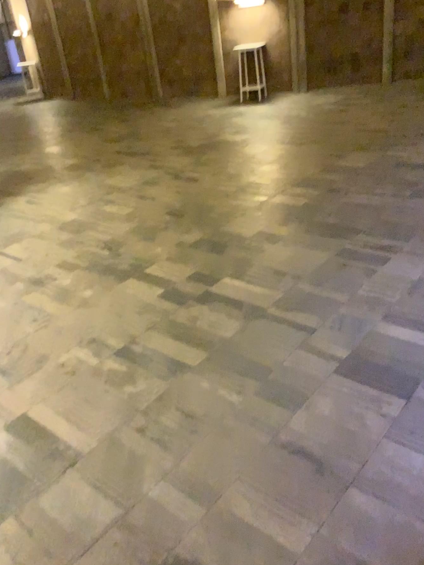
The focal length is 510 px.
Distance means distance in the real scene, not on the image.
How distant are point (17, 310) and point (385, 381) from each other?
9.68ft

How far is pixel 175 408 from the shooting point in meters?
2.95

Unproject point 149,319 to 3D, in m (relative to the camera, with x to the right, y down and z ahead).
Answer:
(-0.48, 0.28, 3.86)

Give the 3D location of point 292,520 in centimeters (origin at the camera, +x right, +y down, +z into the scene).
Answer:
(35, 103, 222)

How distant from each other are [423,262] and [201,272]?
1.85m

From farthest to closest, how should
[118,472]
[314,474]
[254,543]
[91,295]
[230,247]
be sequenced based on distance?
[230,247]
[91,295]
[118,472]
[314,474]
[254,543]

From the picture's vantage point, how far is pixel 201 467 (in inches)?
100

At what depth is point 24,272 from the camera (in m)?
4.92

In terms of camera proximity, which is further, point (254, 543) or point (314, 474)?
point (314, 474)

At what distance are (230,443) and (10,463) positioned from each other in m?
1.18

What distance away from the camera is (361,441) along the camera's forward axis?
256 centimetres

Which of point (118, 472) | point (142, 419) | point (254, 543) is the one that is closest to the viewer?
point (254, 543)

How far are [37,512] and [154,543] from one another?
623mm

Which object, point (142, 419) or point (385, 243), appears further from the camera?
point (385, 243)

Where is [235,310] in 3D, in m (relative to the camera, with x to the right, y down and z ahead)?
(0.18, 0.21, 3.83)

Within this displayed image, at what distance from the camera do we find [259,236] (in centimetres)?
498

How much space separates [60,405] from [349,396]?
5.59 ft

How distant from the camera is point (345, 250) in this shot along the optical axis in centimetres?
451

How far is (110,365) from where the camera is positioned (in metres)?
3.40

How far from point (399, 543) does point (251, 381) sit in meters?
1.23

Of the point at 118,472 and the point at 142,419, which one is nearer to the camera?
the point at 118,472

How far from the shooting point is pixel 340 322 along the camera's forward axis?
3.51 metres

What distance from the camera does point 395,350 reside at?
3.15 metres
